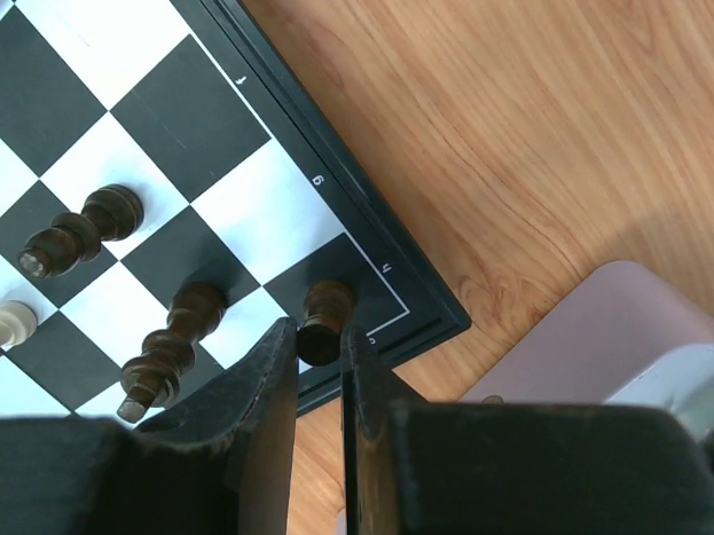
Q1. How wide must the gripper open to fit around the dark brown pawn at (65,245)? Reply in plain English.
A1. To fit around the dark brown pawn at (65,245), the fingers should spread 14 millimeters.

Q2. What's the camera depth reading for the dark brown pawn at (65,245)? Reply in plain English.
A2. The distance between the lens and the dark brown pawn at (65,245) is 129 millimeters.

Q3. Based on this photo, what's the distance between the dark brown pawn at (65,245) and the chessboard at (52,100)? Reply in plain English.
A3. A straight line from the dark brown pawn at (65,245) to the chessboard at (52,100) would be 49 millimeters long.

